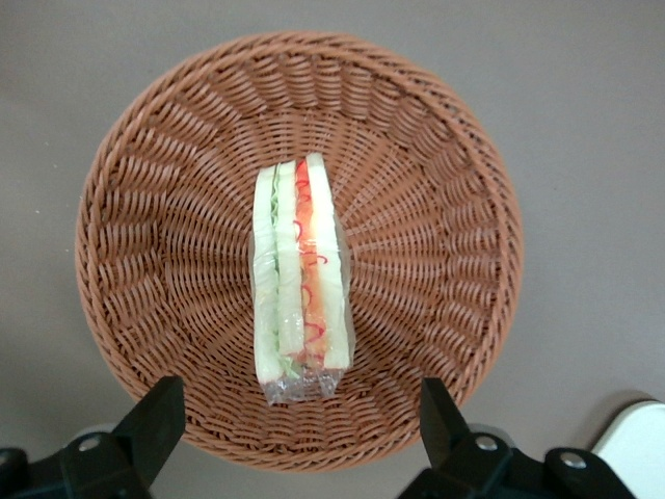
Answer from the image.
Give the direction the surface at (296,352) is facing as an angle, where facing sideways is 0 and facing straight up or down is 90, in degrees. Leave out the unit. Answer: 74
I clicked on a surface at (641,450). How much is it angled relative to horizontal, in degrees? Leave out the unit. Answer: 1
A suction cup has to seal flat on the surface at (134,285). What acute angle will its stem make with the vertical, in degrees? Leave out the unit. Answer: 60
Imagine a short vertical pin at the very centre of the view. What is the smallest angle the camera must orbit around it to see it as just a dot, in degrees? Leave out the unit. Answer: 7
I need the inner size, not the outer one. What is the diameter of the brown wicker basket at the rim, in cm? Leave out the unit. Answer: 27
